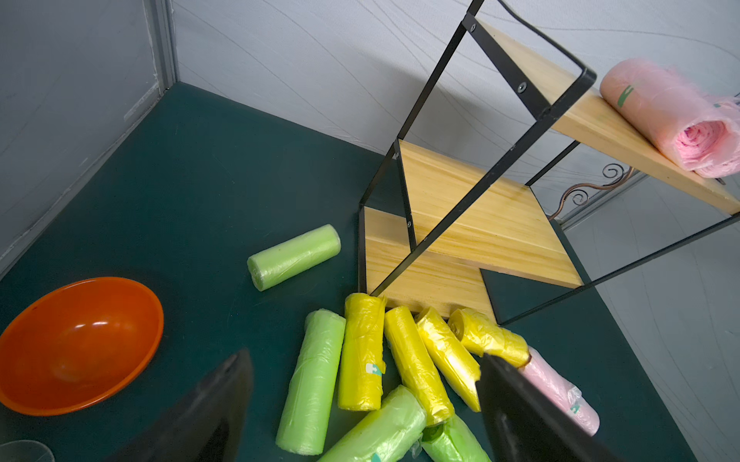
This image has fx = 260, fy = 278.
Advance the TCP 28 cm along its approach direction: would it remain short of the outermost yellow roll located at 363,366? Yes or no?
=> no
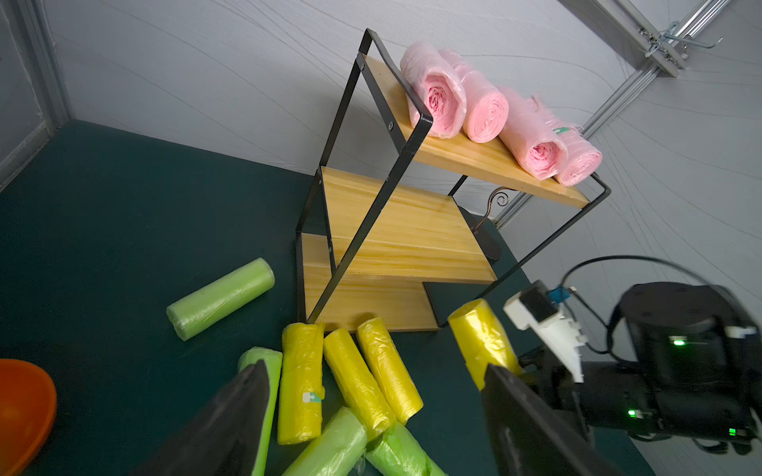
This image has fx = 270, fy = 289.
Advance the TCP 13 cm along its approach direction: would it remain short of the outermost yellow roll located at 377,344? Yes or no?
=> yes
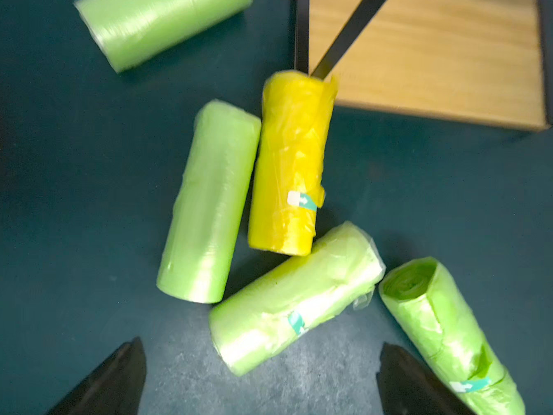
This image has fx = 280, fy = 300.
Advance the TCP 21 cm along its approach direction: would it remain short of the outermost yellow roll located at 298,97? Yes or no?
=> no
